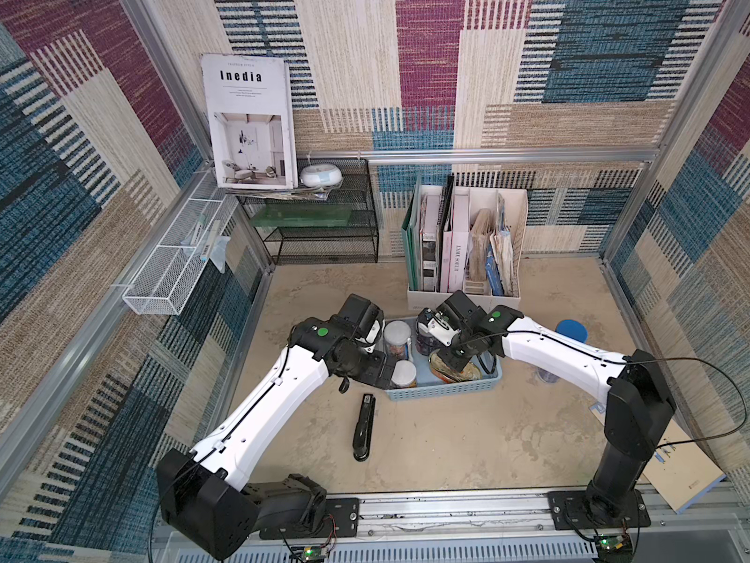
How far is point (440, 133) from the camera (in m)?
0.929
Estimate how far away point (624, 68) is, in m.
0.816
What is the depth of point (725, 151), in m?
0.776
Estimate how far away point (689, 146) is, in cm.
87.9
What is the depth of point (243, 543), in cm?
44.2
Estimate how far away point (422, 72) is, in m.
0.808
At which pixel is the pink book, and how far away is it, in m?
(454, 278), 1.054 m
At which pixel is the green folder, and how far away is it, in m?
(411, 228), 0.866 m
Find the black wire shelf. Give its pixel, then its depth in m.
(329, 215), 1.048 m
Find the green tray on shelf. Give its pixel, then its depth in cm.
(317, 215), 104.1 cm
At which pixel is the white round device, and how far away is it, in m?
(318, 175), 0.871 m
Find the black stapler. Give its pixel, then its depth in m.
(363, 436), 0.819 m
